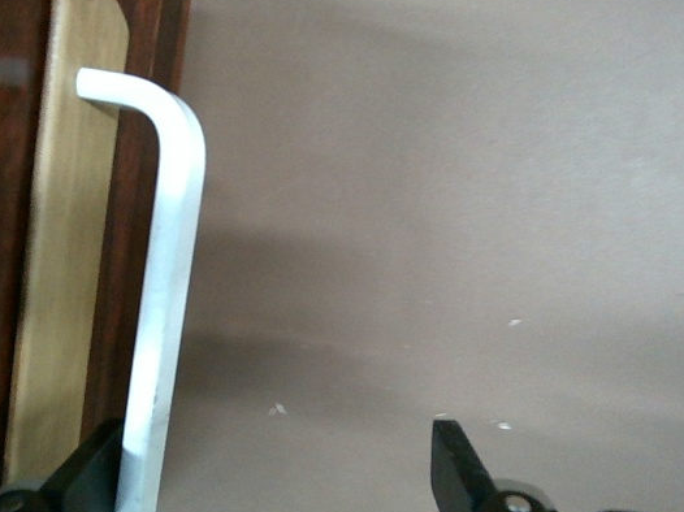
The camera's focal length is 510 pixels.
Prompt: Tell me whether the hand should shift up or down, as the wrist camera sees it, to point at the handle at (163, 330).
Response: up

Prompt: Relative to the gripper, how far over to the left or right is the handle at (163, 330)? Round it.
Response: left by 3 cm

